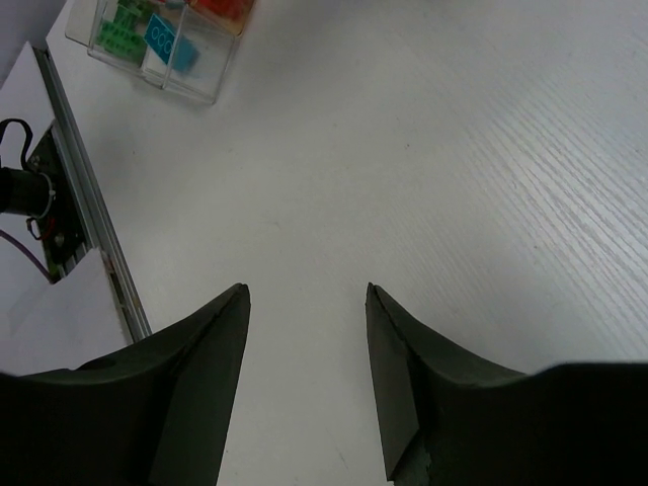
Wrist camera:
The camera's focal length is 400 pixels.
From point (165,428), how far is the containers at (210,85) (inches)?
about 17 inches

Tell me the distance between point (250,63) and point (263,206). Measure in inches.
about 6 inches

Now find how far point (60,138) is from point (260,93). Measure in inches.
about 15 inches

Which is nearest the camera out of point (260,93) and point (60,138)?
point (260,93)

Say how far point (540,183) is from point (505,213). Measure in inches.
about 1 inch

The containers at (210,85) is how far from the camera (inches)?
about 17 inches

